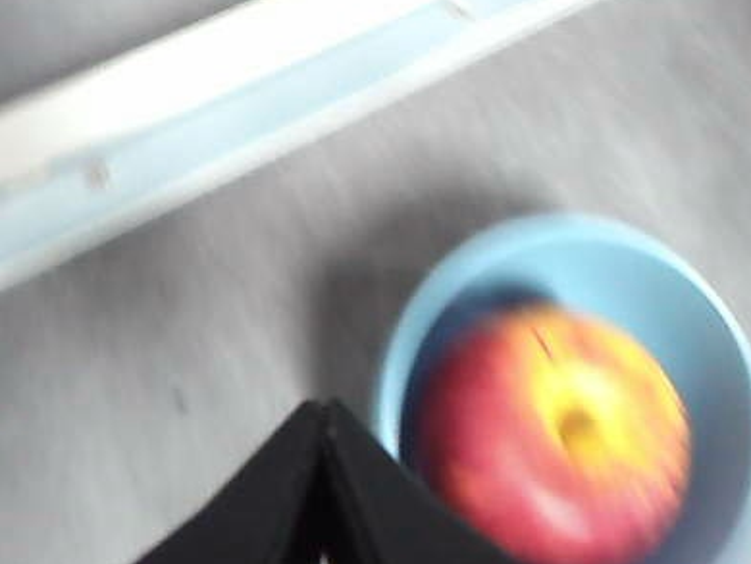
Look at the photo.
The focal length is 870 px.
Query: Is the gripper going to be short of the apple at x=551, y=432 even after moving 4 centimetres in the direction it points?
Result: yep
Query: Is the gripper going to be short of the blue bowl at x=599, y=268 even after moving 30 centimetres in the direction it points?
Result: nope
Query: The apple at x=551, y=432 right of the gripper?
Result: yep
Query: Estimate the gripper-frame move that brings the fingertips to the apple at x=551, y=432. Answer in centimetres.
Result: 6.1 centimetres to the right, 5.6 centimetres down, 9.7 centimetres forward.
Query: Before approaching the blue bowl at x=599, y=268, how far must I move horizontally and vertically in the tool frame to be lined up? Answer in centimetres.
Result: 8.6 centimetres to the right, 3.0 centimetres down.
